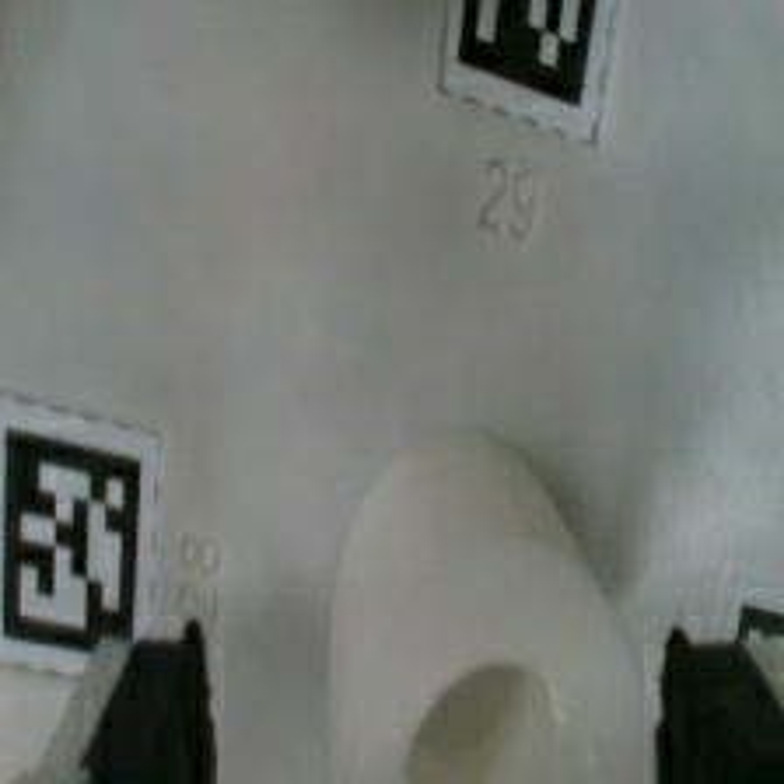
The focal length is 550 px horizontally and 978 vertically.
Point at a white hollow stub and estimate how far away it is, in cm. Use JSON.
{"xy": [474, 642], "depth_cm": 6.9}
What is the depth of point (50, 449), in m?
0.086
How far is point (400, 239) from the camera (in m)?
0.086
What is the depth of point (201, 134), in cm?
8.2
